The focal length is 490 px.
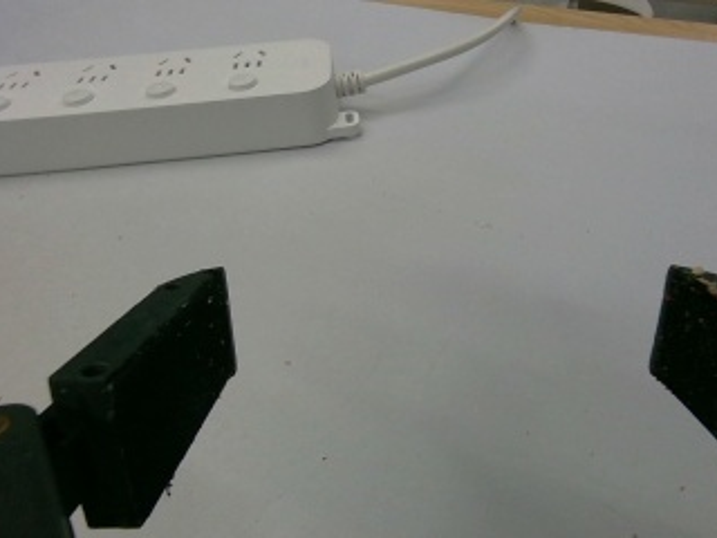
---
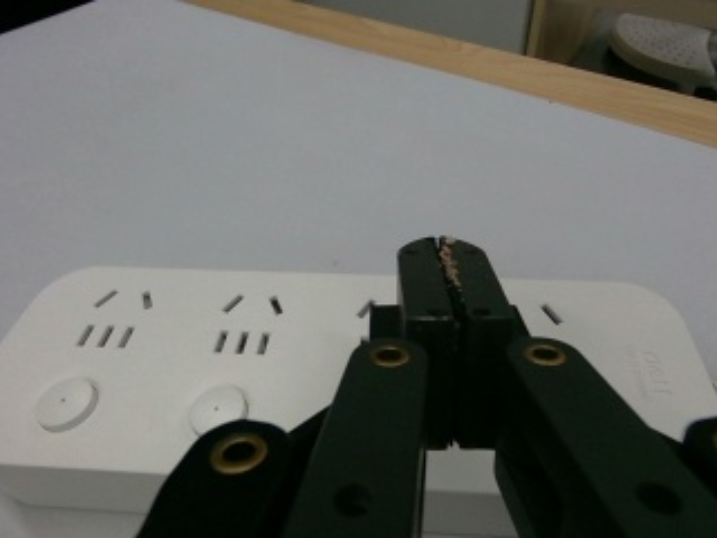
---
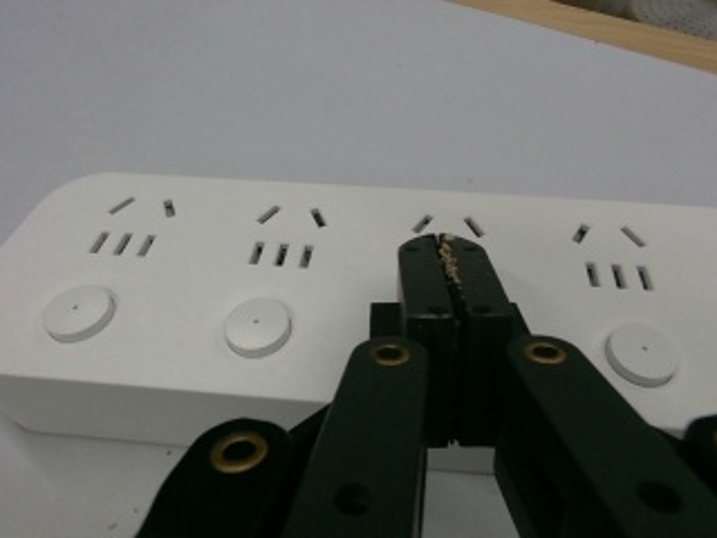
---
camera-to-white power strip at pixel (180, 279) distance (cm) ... 12.1
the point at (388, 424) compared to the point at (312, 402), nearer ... point at (388, 424)
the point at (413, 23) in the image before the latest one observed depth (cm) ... 136.6
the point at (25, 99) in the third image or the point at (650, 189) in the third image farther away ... point at (25, 99) in the third image
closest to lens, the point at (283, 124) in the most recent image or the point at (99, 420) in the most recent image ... point at (99, 420) in the most recent image
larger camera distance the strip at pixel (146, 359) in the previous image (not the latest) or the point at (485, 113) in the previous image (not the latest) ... point at (485, 113) in the previous image (not the latest)
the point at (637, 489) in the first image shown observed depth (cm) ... 12.6
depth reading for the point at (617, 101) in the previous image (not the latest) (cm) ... 31.8
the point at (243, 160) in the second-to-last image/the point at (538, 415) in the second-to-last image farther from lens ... point at (243, 160) in the second-to-last image
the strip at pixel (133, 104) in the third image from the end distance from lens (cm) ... 25.0
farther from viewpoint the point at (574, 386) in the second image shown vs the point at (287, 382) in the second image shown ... point at (287, 382) in the second image shown
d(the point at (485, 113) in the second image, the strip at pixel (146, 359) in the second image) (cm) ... 23.0
